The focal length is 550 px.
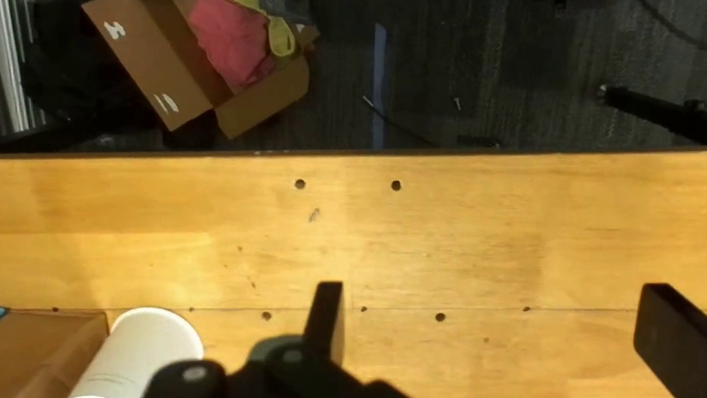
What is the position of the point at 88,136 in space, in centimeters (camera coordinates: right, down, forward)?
(-49.4, -11.6, 107.4)

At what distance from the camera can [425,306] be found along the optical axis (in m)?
0.50

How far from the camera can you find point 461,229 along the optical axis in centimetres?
47.7

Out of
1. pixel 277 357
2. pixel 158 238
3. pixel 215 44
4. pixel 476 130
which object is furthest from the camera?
pixel 476 130

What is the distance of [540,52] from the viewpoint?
4.335ft

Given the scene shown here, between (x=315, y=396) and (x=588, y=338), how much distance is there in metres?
0.47

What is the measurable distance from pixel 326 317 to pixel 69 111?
1.38m

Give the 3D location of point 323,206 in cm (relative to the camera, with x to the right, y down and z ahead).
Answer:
(-2.6, 0.7, 48.3)

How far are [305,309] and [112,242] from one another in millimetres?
184

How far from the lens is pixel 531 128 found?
137.9 cm

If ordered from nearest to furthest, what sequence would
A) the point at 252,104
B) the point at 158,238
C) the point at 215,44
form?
the point at 158,238, the point at 252,104, the point at 215,44

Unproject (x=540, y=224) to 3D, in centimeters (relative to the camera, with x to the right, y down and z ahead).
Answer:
(16.2, 2.2, 46.7)

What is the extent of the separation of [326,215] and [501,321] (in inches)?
7.47

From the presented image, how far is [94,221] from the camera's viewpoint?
1.664 feet

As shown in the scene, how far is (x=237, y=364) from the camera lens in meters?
0.54

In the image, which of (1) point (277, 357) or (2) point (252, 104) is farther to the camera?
(2) point (252, 104)

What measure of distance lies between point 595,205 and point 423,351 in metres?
0.21

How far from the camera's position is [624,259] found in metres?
0.47

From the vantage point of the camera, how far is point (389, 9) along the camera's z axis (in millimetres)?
1323

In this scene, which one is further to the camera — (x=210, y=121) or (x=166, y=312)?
(x=210, y=121)

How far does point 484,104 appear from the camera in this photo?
4.497 ft

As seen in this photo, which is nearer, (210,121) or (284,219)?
(284,219)

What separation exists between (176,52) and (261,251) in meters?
0.80
